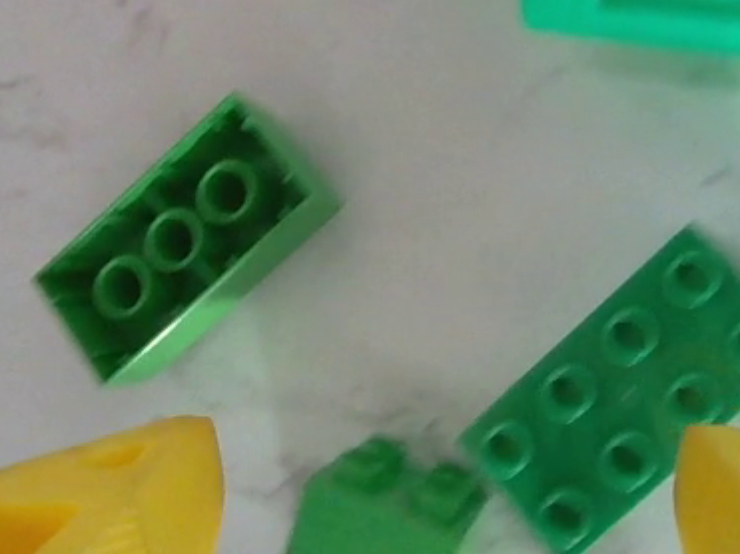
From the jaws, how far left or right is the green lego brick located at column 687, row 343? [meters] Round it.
right 0.04
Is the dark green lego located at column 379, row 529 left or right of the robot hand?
left
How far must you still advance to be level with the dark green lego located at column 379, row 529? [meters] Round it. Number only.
0.03
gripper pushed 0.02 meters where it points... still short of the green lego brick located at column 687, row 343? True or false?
true
